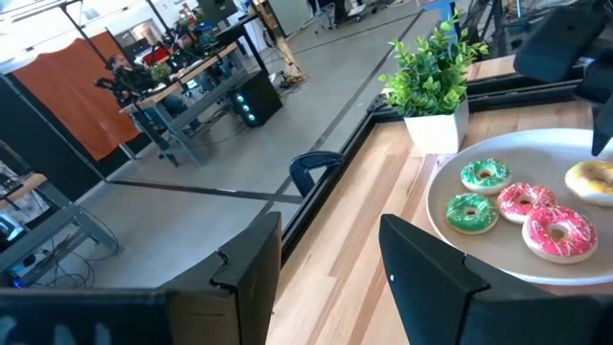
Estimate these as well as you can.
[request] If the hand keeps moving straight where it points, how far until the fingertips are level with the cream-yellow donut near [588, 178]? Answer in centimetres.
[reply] 17.2 cm
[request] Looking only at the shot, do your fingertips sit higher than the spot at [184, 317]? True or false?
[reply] true
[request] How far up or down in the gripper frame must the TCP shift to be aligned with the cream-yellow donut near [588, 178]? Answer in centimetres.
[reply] down: 4.4 cm
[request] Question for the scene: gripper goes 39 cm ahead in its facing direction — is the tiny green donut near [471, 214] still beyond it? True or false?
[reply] false
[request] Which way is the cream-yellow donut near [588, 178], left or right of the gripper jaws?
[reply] right
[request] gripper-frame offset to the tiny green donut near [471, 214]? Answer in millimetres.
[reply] right: 157 mm, then down: 90 mm, then forward: 189 mm
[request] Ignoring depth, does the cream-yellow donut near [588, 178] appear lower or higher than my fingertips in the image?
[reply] higher
